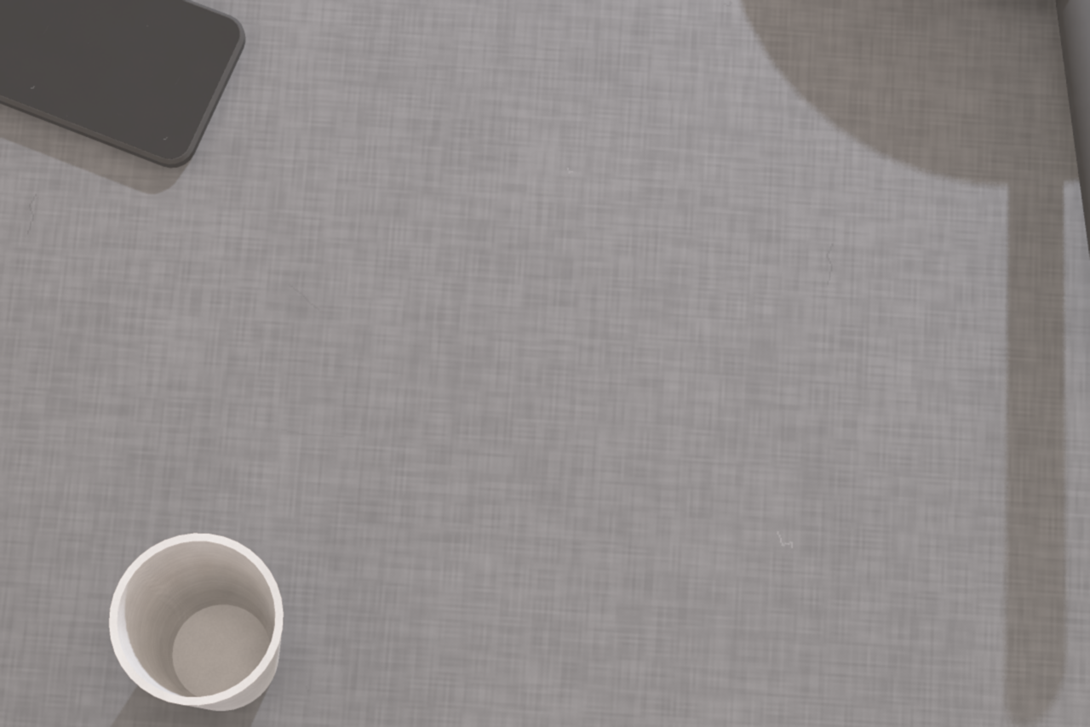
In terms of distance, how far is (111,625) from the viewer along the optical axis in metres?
1.024

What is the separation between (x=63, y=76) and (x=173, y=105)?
0.052 metres

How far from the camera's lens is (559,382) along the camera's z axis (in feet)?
3.750

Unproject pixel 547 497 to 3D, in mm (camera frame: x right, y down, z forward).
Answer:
(1, 58, 1129)

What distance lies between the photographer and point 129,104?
1.169 m

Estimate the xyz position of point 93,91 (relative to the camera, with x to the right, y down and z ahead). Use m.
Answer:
(-0.202, -0.122, 1.170)

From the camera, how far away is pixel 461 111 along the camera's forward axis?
3.862ft

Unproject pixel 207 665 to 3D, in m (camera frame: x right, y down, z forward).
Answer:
(-0.143, 0.128, 1.106)

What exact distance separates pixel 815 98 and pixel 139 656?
393 mm

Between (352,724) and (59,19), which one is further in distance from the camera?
(59,19)

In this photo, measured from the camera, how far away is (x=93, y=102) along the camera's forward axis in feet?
3.835

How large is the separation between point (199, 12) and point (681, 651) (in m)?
0.360

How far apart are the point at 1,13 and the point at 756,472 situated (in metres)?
0.398

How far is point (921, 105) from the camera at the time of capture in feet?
3.865

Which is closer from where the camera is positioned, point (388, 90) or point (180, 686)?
point (180, 686)

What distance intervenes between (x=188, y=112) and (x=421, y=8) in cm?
11.6

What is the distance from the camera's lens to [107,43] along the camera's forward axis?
1.177 metres

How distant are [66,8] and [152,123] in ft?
0.225

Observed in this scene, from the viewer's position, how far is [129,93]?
1170 mm

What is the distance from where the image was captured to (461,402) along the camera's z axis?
1.141m
